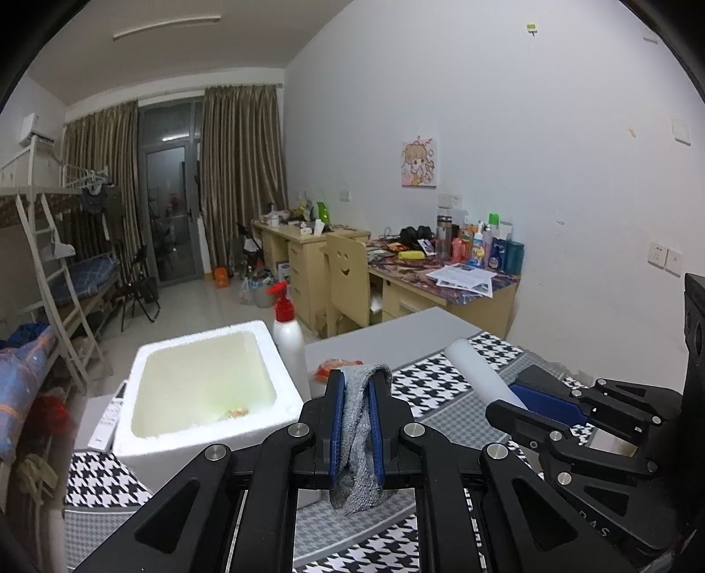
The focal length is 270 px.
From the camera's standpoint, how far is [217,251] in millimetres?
3247

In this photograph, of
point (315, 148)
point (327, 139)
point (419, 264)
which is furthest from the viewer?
point (315, 148)

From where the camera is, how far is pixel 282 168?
10.936ft

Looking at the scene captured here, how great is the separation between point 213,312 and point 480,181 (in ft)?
8.171

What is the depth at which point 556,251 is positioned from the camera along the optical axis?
913mm

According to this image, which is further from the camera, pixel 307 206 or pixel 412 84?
pixel 307 206

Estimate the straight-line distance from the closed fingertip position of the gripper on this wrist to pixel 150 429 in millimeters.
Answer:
219

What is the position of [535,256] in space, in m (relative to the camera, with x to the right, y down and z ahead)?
(0.813, -0.228, 1.011)

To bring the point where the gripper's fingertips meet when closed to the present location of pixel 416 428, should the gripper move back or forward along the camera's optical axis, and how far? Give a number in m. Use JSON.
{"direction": "back", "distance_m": 0.050}

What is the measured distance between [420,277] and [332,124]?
78.81 inches

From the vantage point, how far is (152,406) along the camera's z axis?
8.35 inches

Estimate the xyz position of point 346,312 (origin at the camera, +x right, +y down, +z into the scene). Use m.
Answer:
(-0.044, 0.028, 1.431)

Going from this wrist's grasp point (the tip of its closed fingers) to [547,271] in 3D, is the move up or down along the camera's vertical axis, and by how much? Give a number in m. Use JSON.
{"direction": "up", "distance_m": 0.191}

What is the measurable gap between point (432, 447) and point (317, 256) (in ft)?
6.177

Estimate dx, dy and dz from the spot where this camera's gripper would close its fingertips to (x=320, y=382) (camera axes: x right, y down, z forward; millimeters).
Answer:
(-60, 98, 332)

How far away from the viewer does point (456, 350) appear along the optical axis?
0.188m

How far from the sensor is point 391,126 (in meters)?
1.538

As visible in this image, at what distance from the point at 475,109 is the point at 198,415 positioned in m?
1.585

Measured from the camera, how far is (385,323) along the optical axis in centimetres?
66.7

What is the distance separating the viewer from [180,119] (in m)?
2.430

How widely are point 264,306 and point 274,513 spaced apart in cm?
263.0

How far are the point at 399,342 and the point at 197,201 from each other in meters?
3.630

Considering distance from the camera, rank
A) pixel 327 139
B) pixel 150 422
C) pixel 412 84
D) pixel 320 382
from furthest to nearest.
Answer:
pixel 327 139
pixel 412 84
pixel 320 382
pixel 150 422

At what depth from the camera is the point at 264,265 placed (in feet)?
9.566

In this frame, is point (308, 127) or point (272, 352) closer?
point (272, 352)

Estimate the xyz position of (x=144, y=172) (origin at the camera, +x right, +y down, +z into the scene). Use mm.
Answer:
(-2771, -1774, 2439)
